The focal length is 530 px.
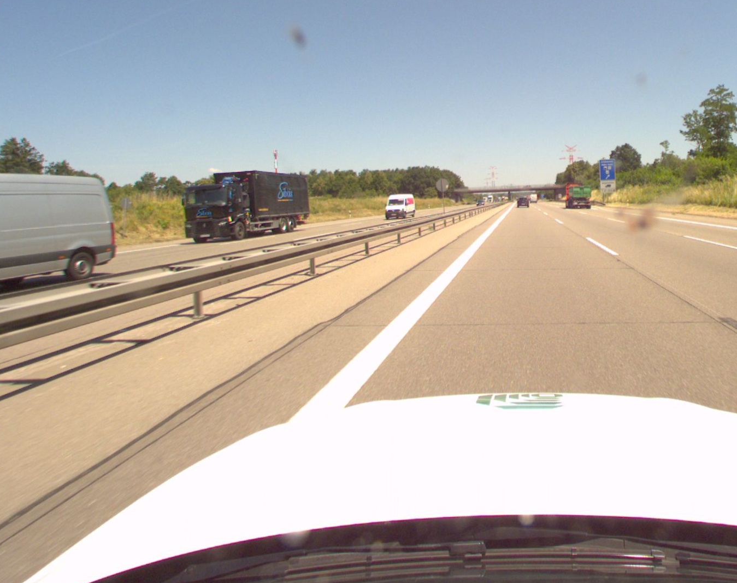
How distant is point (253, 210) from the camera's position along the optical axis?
114ft

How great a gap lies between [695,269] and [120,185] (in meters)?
15.2

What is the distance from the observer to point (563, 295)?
312 inches

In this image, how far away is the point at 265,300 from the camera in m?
9.24

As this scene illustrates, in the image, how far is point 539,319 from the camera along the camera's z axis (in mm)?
6504

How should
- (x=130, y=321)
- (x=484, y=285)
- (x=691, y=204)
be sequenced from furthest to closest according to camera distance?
(x=691, y=204) > (x=484, y=285) > (x=130, y=321)

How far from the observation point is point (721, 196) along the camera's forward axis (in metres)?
36.5

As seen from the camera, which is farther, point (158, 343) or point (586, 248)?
point (586, 248)

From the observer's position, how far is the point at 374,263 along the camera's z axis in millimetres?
13379

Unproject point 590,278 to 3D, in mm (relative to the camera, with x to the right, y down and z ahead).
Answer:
(4071, -153, 9267)

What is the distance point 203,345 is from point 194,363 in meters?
0.66

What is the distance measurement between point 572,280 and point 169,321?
626 centimetres

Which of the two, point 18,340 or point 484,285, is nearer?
point 18,340

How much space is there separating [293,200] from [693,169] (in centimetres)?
4191

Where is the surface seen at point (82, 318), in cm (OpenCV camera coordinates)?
(-247, 16, 585)

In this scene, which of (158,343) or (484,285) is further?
(484,285)

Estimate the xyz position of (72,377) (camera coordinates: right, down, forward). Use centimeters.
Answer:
(-250, 68, 586)

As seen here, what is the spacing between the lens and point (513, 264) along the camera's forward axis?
1180cm

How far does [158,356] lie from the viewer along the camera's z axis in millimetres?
6262

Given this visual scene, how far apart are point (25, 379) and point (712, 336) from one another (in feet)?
21.6

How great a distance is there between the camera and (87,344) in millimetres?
7237

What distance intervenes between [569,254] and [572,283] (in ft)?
15.5

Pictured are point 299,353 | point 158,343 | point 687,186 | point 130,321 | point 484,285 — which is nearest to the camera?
point 299,353
